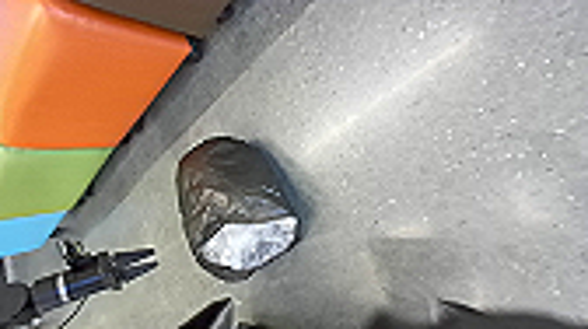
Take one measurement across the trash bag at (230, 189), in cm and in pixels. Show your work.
Actual size ≈ 34.2 cm
Endpoints: (213, 138), (256, 268)
Size in the image = √((256 - 213)² + (268 - 138)²) = 137 px
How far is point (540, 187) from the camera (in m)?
0.511
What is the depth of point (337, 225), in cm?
74.2
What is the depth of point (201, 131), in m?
1.043
